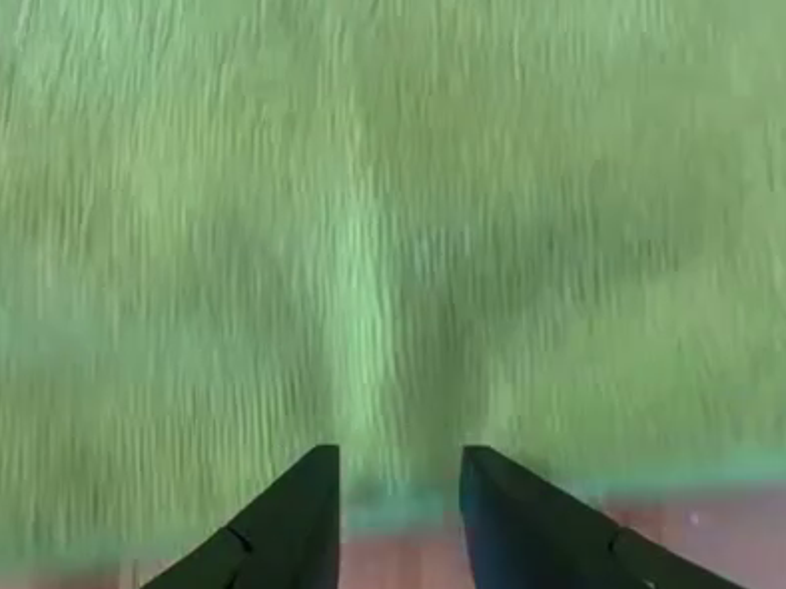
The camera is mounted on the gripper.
- In this wrist-cam shot, is the green towel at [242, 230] on the left or the right side of the fingers?
- Left
- how far forward along the approach axis is the green towel relative to the finger tips
(in meters)
- 0.024 metres
- vertical offset of the green towel from the tool axis in the gripper's own frame, in meters?
- Up by 0.038 metres
